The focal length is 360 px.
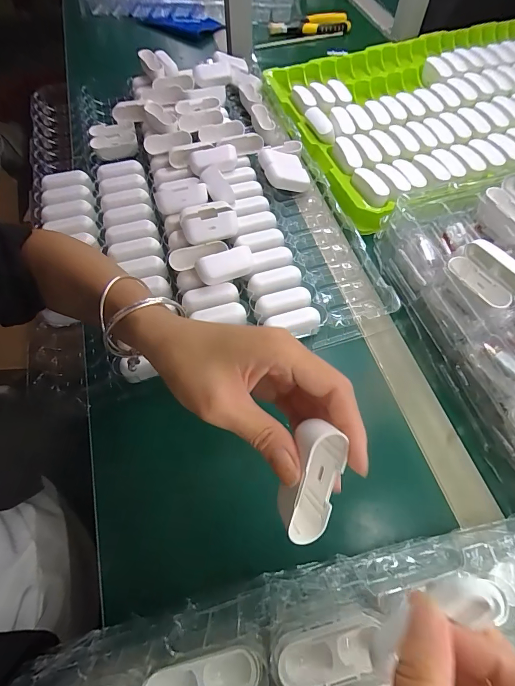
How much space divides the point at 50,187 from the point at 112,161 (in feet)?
0.307

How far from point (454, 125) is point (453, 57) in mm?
179

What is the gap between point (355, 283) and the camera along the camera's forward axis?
0.424m

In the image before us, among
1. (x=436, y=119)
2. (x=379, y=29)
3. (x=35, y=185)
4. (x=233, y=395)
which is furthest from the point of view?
(x=379, y=29)

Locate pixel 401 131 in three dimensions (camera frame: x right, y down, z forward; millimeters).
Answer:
(213, -313, 528)

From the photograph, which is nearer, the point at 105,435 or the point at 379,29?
the point at 105,435

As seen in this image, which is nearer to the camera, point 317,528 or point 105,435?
point 317,528

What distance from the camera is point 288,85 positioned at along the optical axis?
0.600 meters

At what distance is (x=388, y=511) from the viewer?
326 millimetres

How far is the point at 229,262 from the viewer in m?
0.399

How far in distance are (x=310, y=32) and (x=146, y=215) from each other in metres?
0.614

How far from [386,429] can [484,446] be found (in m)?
0.089

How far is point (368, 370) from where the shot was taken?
1.284ft

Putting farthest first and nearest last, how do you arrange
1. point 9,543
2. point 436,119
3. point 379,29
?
point 379,29
point 436,119
point 9,543

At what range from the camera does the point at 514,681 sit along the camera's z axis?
5.38 inches

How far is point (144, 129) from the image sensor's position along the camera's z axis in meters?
0.549

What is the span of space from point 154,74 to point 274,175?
0.310 m

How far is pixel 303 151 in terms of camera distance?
51.0 cm

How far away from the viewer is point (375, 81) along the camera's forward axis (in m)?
0.628

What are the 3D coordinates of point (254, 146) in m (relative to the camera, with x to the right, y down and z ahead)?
(-0.004, -0.280, 0.507)

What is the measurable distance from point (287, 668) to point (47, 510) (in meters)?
0.307

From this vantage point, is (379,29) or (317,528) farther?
(379,29)

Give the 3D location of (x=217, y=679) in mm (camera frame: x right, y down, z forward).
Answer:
(-23, 193, 205)
